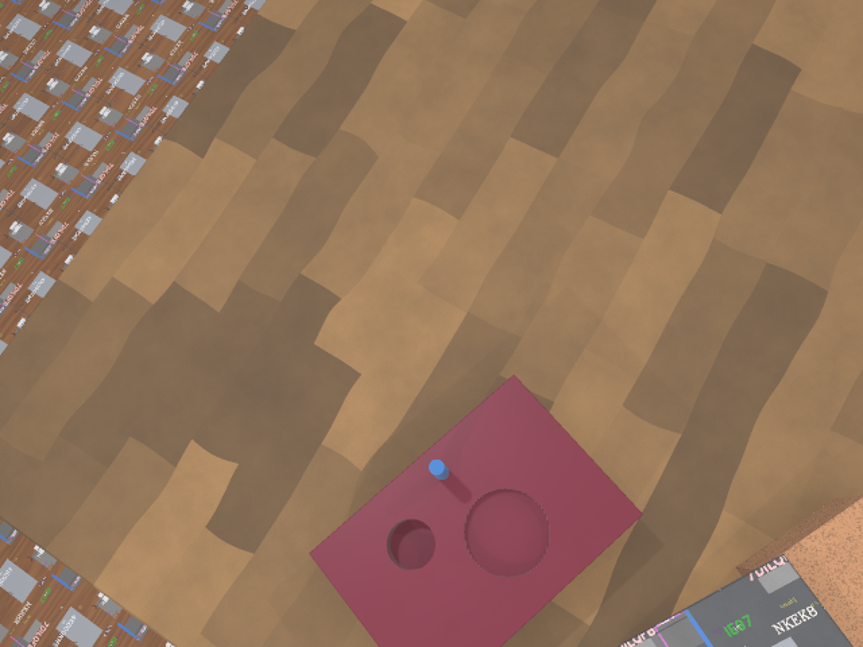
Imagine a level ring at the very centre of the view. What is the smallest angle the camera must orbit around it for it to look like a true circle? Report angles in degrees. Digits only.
17
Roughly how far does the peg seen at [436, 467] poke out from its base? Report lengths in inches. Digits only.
1.7
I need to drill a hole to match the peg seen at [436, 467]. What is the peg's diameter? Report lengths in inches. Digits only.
0.4
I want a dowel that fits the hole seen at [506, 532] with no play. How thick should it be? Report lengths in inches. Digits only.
2.1
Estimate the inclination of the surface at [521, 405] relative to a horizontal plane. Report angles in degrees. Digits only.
0
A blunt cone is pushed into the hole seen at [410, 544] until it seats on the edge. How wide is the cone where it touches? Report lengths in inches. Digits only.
1.2
